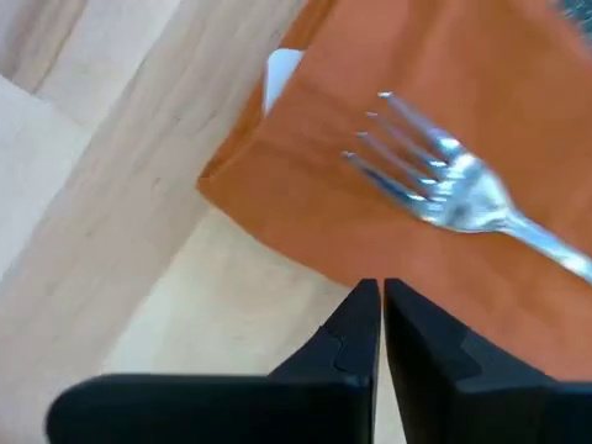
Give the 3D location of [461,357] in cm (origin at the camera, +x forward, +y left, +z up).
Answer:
(6.0, -2.6, -2.1)

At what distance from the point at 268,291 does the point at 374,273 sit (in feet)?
0.137

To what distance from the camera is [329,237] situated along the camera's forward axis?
0.501 ft

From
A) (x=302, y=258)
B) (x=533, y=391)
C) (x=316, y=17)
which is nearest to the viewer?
(x=533, y=391)

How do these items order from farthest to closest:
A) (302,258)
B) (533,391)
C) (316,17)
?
(302,258) → (316,17) → (533,391)

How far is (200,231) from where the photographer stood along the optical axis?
0.490 feet

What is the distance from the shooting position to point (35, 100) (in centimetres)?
14.0

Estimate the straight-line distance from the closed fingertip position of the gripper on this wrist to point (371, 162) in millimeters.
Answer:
58

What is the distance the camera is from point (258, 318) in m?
0.157

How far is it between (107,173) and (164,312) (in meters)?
0.055

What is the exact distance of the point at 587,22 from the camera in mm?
141

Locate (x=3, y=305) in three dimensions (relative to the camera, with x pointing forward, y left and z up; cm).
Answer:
(15.3, 10.6, -3.0)

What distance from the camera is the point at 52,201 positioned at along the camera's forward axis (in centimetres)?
14.6

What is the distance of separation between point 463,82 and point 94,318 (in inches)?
6.42

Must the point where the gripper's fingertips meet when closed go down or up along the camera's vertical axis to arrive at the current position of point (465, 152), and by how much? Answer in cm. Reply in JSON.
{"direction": "up", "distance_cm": 4.7}

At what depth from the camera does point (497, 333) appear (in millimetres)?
155

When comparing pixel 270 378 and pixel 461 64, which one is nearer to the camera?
pixel 270 378

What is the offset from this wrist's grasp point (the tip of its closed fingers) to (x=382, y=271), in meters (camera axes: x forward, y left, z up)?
(0.046, -0.014, 0.001)

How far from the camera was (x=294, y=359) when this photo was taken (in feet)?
0.202

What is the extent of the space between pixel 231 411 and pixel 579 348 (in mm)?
180

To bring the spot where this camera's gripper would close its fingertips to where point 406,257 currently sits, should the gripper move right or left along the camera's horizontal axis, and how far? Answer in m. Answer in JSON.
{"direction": "right", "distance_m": 0.024}

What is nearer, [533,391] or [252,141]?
[533,391]

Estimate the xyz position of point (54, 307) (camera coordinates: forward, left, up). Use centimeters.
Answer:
(15.4, 8.8, -3.2)

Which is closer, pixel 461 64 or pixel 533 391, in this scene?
pixel 533 391

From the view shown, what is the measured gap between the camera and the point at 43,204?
0.480 ft

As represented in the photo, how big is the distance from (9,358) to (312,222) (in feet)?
0.407

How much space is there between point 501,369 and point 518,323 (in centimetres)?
11.7
